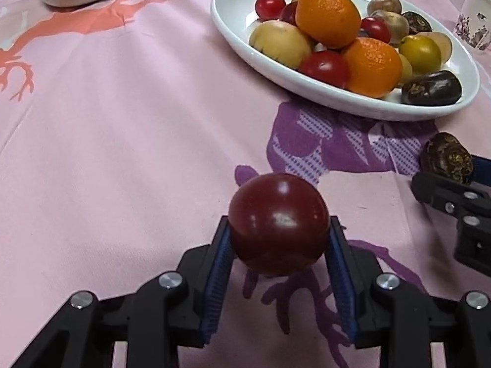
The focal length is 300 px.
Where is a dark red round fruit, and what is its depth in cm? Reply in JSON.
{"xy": [279, 216], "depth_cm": 9.9}
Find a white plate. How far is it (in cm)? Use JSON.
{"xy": [232, 11], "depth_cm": 25.3}
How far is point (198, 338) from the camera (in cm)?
6.5
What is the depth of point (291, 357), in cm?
10.7
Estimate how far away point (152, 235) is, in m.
0.131
